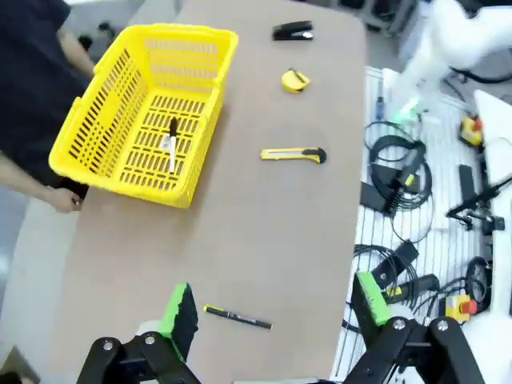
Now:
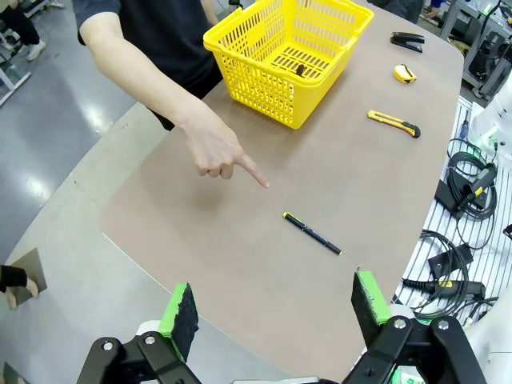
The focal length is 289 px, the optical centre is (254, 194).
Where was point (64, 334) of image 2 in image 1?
out of view
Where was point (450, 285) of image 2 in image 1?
[399, 291]
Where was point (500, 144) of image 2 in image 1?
[423, 112]
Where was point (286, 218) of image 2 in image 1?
[208, 311]
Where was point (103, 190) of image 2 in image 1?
[47, 266]
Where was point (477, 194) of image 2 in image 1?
[407, 183]
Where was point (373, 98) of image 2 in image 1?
[264, 130]
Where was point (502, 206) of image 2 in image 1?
[439, 179]
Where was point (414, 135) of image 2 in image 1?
[319, 161]
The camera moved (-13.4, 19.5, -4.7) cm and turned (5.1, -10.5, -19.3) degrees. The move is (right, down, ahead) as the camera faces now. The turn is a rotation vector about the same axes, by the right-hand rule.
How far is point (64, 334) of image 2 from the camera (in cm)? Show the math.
Same point in image 1: out of view, so can't triangulate
Depth ≈ 122.2 cm
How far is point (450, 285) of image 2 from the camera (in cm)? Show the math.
Same point in image 1: (399, 291)
Lens distortion: too large to triangulate
Depth ≈ 58.9 cm
